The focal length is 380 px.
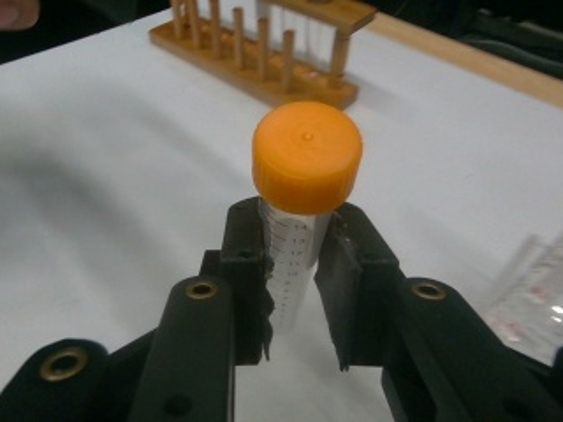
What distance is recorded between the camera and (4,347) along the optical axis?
20.3cm

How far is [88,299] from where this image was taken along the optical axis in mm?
225

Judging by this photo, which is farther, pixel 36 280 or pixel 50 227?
pixel 50 227

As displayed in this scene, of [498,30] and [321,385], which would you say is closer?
[321,385]

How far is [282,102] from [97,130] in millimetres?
167

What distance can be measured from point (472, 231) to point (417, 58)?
239mm

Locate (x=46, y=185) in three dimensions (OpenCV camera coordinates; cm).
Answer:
(-18.2, -2.0, 28.2)

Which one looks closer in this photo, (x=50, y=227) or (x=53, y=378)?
(x=53, y=378)

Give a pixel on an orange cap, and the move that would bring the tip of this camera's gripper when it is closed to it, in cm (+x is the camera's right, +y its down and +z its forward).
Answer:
[305,159], offset (0.3, -1.7, -5.1)

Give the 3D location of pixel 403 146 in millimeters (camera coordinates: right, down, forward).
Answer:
(104, -55, 336)

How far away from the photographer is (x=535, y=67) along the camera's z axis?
1.628m

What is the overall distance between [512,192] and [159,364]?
32.5 centimetres

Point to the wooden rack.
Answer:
[270,60]

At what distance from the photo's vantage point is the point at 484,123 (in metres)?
0.362

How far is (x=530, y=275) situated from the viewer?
172 millimetres

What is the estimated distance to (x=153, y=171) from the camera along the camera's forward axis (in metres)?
0.300

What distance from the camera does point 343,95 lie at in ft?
1.165

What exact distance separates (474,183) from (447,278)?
3.85 inches

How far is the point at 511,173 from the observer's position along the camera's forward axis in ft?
1.053
